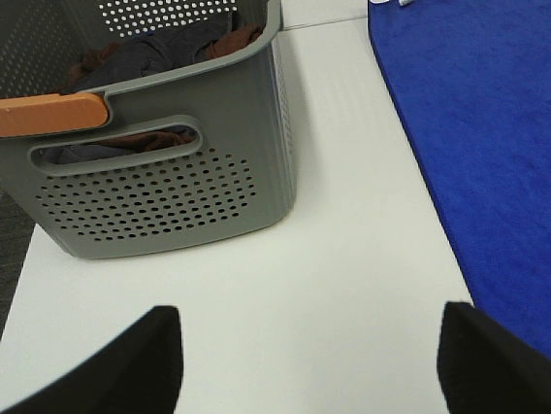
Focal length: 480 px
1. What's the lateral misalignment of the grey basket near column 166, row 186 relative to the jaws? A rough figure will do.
109mm to the left
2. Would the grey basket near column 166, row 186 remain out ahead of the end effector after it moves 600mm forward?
No
